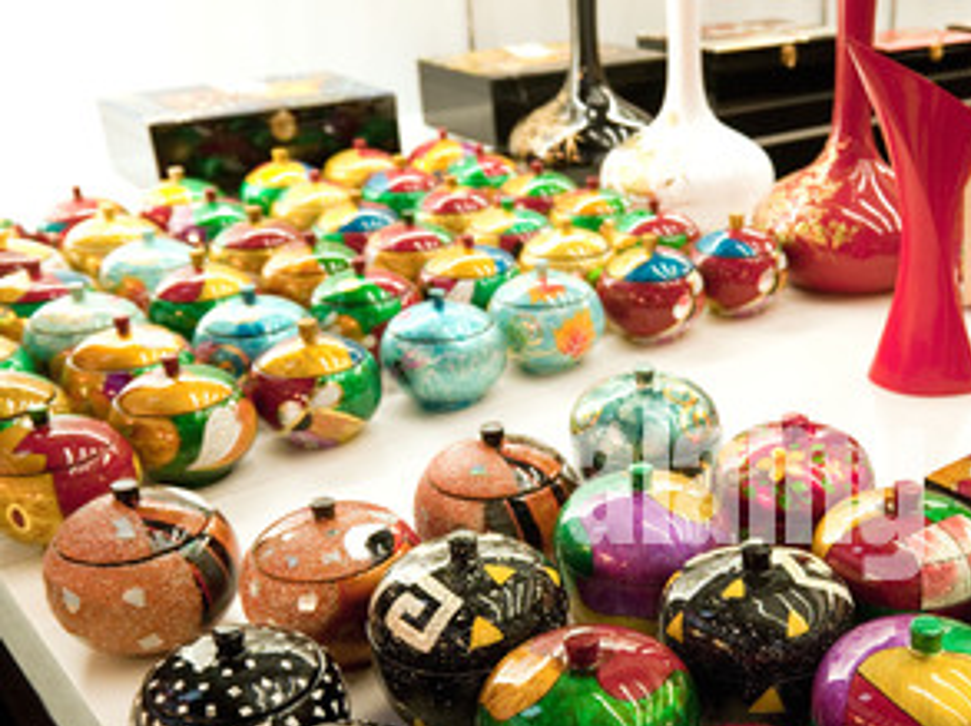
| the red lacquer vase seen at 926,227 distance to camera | 58 in. |
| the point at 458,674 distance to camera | 42 in. |
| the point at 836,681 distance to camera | 40 in. |
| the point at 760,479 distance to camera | 47 in. |
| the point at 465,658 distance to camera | 42 in. |
